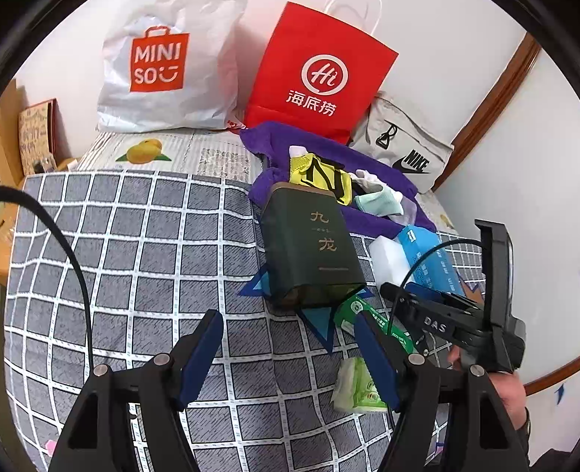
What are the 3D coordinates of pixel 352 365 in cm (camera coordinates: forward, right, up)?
(18.2, 5.9, -11.9)

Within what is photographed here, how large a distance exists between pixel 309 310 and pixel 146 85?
1.213 feet

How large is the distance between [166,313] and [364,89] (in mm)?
475

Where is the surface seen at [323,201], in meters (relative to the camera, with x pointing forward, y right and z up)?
(0.247, 0.037, 0.038)

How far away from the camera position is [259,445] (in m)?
0.127

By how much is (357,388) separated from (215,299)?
15.6 centimetres

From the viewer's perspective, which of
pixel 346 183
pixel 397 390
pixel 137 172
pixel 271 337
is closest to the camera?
pixel 397 390

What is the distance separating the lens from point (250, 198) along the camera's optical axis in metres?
0.273

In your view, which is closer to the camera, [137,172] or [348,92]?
[137,172]

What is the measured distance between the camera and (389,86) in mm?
484

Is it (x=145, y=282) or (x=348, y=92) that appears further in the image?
(x=348, y=92)

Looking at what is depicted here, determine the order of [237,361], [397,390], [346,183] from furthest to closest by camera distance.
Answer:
[346,183], [237,361], [397,390]

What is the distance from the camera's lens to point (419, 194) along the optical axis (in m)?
0.583

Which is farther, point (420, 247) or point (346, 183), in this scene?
point (346, 183)

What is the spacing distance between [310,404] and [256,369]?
0.206 ft

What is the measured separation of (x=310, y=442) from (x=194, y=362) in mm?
155

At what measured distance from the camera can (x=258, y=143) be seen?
340mm

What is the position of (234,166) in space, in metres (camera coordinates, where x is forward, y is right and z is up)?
(0.327, -0.082, 0.105)

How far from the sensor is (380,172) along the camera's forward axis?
48.2cm

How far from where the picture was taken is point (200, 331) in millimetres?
87

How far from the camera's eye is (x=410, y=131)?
45.2cm

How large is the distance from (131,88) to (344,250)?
0.365 meters

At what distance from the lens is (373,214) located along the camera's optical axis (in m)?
0.332
